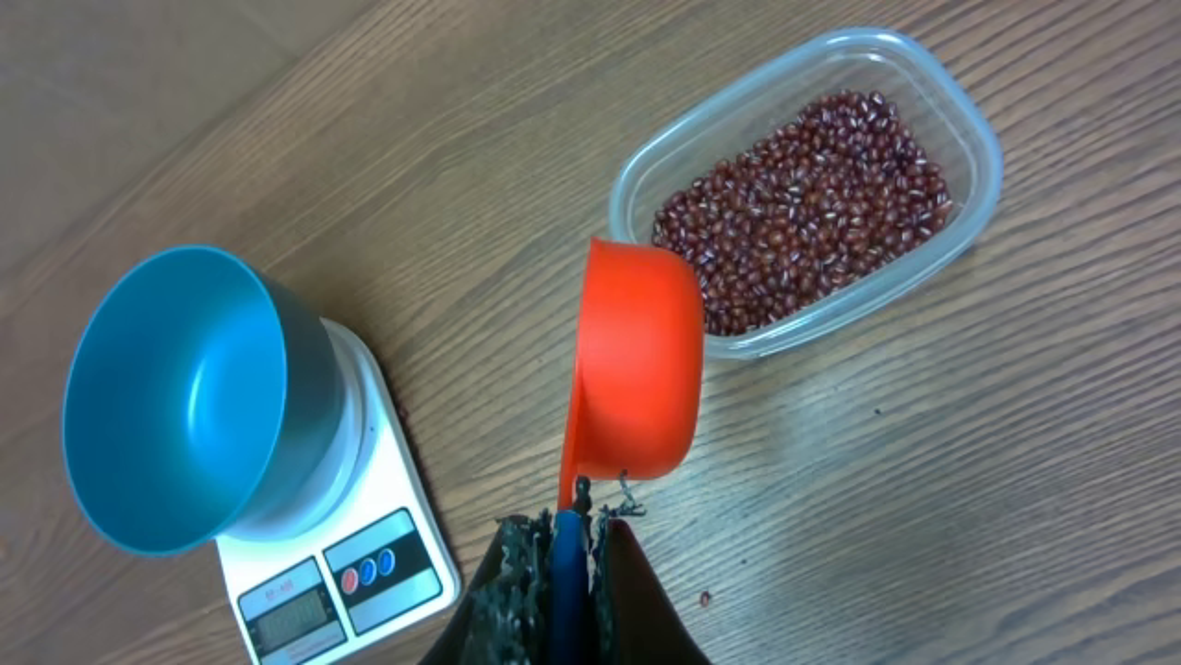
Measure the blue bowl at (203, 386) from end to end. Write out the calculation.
Real size ≈ 16.8 cm
Edges: (103, 535), (278, 285)
Size in the image = √((278 − 103)² + (535 − 285)²) = 305 px
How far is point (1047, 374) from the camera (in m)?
0.282
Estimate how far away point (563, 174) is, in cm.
38.7
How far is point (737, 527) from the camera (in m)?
0.314
